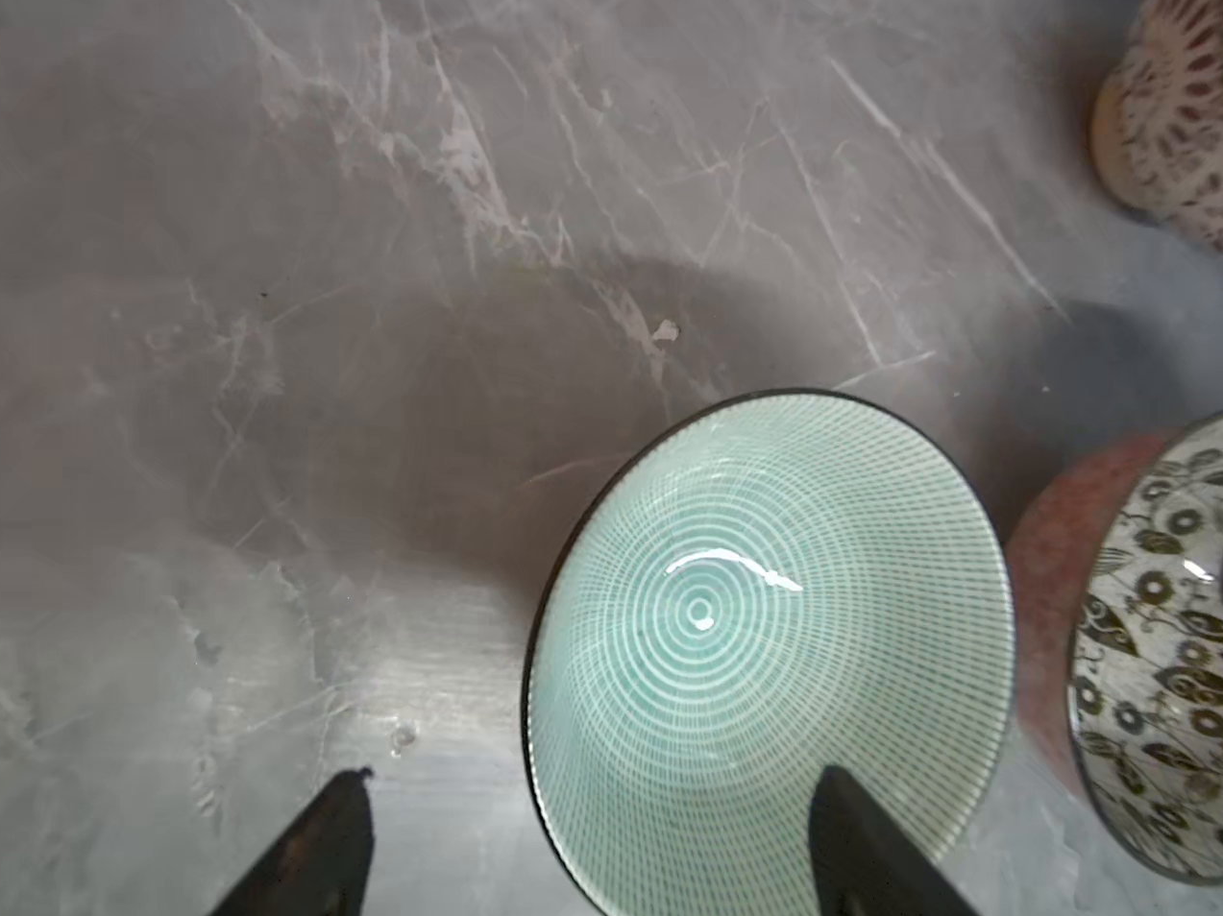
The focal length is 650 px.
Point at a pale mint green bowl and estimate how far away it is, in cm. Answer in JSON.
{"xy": [772, 631], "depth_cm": 18.4}
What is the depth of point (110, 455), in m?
0.150
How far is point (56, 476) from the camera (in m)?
0.148
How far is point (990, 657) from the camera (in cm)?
15.0
